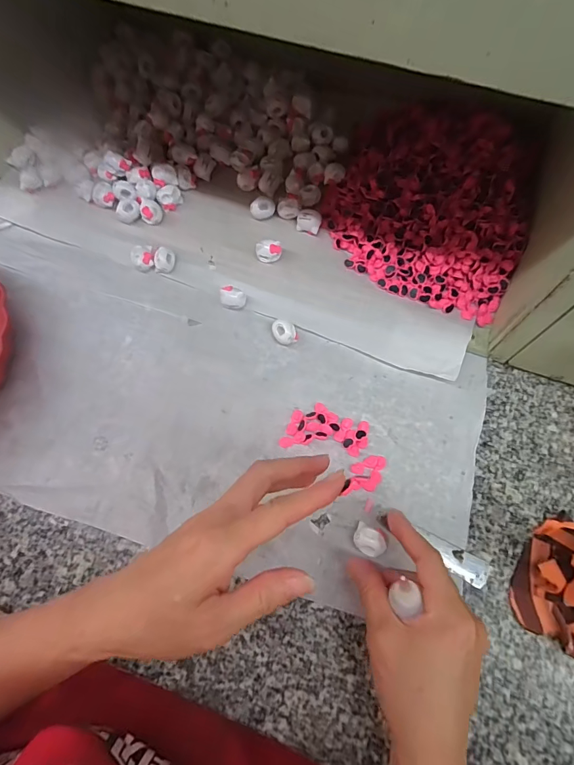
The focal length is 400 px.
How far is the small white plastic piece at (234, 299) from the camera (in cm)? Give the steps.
Endpoints: (219, 297), (246, 297)
Actual span ≈ 2.7 cm
Span in the image = 246 - 219 = 27 px
Depth = focal length · actual span / span in the image = 400 · 2.7 / 27 = 40.0 cm
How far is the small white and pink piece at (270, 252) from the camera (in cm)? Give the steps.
Endpoints: (255, 252), (282, 252)
Actual span ≈ 2.8 cm
Span in the image = 282 - 255 = 27 px
Depth = focal length · actual span / span in the image = 400 · 2.8 / 27 = 41.5 cm
